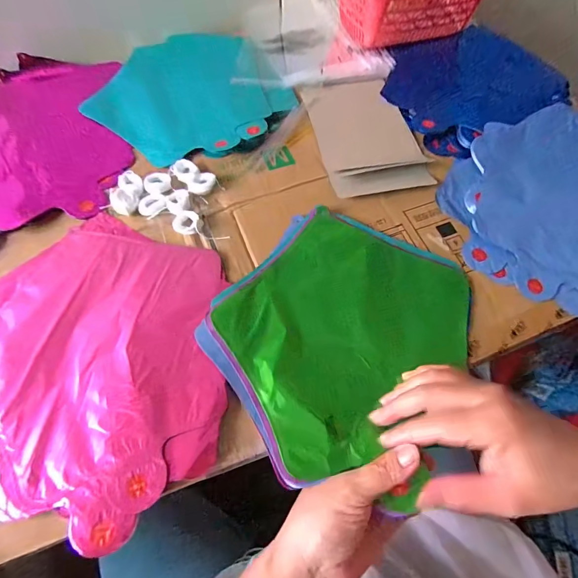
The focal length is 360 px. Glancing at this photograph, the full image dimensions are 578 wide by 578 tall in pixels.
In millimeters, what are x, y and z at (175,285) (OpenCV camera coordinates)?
(-109, -3, 346)

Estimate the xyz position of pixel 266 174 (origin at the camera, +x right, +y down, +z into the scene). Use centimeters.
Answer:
(-2.6, -13.3, 42.0)

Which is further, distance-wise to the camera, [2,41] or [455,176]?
[2,41]

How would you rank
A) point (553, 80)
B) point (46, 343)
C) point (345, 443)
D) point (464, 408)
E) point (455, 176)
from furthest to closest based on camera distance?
1. point (553, 80)
2. point (455, 176)
3. point (46, 343)
4. point (345, 443)
5. point (464, 408)

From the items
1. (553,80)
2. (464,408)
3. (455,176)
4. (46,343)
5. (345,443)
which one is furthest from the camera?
(553,80)

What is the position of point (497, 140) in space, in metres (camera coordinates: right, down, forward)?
(0.246, -0.176, 0.427)

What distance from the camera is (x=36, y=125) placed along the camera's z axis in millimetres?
453

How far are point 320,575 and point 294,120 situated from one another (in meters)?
0.455

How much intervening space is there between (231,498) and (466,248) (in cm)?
45.2

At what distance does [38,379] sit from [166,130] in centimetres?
31.5

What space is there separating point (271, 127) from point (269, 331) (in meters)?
0.267

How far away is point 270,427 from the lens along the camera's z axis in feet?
0.961

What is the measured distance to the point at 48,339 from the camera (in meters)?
0.321

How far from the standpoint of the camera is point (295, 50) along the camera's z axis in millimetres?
526

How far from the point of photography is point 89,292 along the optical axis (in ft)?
1.122

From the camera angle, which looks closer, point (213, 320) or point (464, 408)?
point (464, 408)

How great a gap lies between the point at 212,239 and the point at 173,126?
0.601 feet

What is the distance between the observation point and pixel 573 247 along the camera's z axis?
0.378m

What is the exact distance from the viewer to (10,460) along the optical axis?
0.276 metres

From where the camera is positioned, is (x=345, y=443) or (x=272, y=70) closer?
(x=345, y=443)

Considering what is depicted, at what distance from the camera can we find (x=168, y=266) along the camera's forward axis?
0.357 metres

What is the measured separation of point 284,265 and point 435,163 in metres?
0.222

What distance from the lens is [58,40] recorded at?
533 mm
